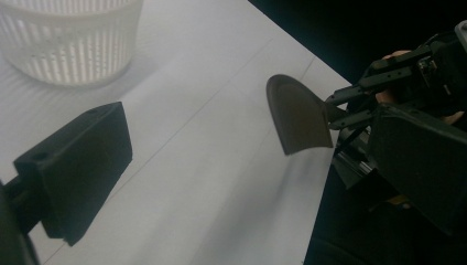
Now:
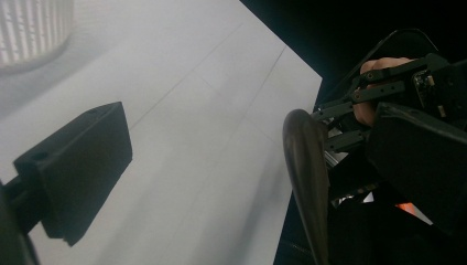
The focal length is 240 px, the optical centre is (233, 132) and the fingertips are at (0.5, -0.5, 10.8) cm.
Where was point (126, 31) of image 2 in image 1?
[174, 51]
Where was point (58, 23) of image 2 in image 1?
[123, 49]
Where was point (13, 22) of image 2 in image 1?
[93, 50]
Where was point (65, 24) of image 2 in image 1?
[128, 49]
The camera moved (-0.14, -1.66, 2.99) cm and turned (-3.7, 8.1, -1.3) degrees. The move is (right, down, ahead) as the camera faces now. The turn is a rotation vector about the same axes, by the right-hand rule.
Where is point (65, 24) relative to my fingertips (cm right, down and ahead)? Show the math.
Match in image 1: (128, 49)
Lens distortion: small, but the shift is too small to rely on once the turn is undone
Depth by eye ≈ 21.1 cm
Right of the camera ≈ -15.0 cm
Down from the camera ≈ -9.6 cm
From the fingertips = (right, down, depth) - fingertips = (-15.0, -9.6, 21.1) - (0.5, -0.5, 10.8) = (-15.5, -9.1, 10.3) cm
Between the fingers? no
